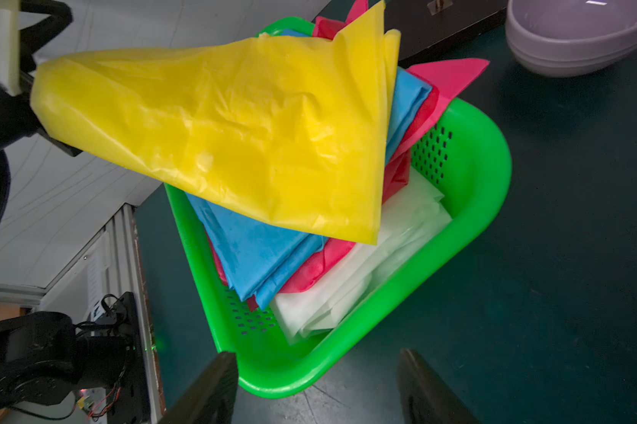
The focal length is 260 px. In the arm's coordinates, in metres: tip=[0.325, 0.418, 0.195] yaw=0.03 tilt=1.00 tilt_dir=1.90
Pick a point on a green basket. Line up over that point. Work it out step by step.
Green basket: at (489, 159)
Where the gripper would land: (392, 370)
Offset right in the image: about 0.098 m
Offset up in the image: about 0.123 m
Image right, in the arm's axes = (cos(yaw), sin(yaw)) = (cos(0.03), sin(0.03)) = (1.000, 0.030)
Image up, in the arm's axes = (-sin(yaw), cos(yaw)) = (-0.030, 1.000)
Move = offset right * image right + offset up * image up = 0.098 * (1.000, 0.030) + 0.123 * (-0.030, 1.000) = (0.094, 0.126) m
Goal = tip + move = (0.325, 0.418) + (0.094, 0.126) = (0.419, 0.544) m
Distance to move = sqrt(0.094^2 + 0.126^2) = 0.157 m
Lined up before moving (within 0.02 m)? 0.157 >= 0.02, so no
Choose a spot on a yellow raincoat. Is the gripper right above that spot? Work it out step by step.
Yellow raincoat: at (251, 130)
Where the gripper would land: (392, 370)
Offset right in the image: about -0.056 m
Offset up in the image: about 0.147 m
Image right, in the arm's axes = (cos(yaw), sin(yaw)) = (cos(0.03), sin(0.03)) = (1.000, 0.030)
Image up, in the arm's axes = (-sin(yaw), cos(yaw)) = (-0.030, 1.000)
Move = offset right * image right + offset up * image up = -0.056 * (1.000, 0.030) + 0.147 * (-0.030, 1.000) = (-0.060, 0.145) m
Goal = tip + move = (0.325, 0.418) + (-0.060, 0.145) = (0.265, 0.563) m
Distance to move = sqrt((-0.060)^2 + 0.145^2) = 0.157 m
Lined up (within 0.02 m)? 0.157 >= 0.02, so no
